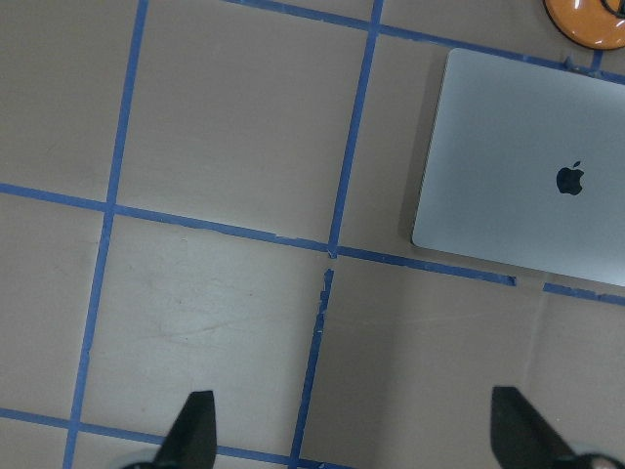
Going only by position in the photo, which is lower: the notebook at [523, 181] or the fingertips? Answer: The fingertips are lower in the photo.
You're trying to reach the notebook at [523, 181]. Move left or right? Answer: That's right.
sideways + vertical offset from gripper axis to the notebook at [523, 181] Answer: Move 21.3 cm to the right and 8.2 cm up.
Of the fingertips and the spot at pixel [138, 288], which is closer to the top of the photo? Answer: The spot at pixel [138, 288] is nearer the top of the photo than the fingertips.
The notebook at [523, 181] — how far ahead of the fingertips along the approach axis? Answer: Looks like 33.6 cm.
